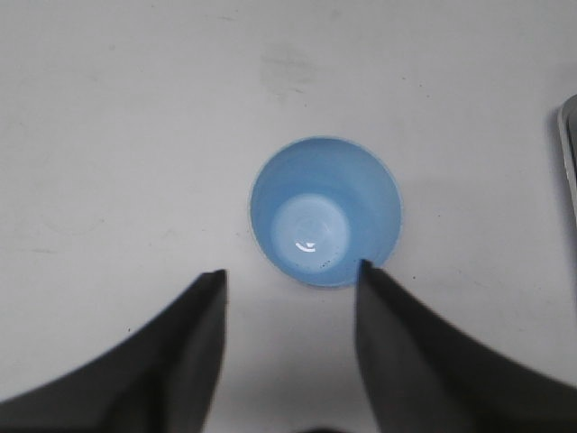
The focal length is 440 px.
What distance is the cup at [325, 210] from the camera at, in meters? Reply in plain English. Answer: The cup at [325, 210] is at a depth of 0.294 m.
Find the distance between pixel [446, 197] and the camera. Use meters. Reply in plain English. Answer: Along the camera's viewing axis, pixel [446, 197] is 0.303 m out.
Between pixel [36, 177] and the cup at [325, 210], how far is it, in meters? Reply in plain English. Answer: distance from the cup at [325, 210] to pixel [36, 177] is roughly 0.190 m
